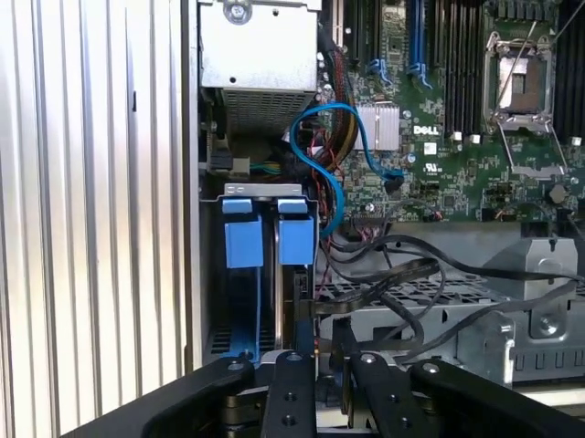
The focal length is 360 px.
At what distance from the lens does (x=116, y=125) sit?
0.333 metres

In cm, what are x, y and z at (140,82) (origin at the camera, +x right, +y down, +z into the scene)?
(-14.1, -13.2, 33.5)

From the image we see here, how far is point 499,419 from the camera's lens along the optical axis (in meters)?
0.079

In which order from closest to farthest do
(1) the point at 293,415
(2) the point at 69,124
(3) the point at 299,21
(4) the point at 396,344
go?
(1) the point at 293,415 → (3) the point at 299,21 → (4) the point at 396,344 → (2) the point at 69,124

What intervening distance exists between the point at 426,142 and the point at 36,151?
0.367 m

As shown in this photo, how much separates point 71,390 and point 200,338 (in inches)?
9.12

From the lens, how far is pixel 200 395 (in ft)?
0.293

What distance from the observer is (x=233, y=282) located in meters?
0.330

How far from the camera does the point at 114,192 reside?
33.5 centimetres

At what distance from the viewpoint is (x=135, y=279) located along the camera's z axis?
1.123 feet

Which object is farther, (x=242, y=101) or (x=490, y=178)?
(x=490, y=178)

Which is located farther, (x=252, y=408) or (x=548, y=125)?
(x=548, y=125)

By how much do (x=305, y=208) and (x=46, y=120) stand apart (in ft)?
0.882

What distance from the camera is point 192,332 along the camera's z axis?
194 mm

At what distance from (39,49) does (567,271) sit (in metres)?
0.495

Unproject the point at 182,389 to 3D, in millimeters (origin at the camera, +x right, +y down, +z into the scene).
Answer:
(-28, 42, 91)

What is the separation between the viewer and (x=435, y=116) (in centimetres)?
36.2
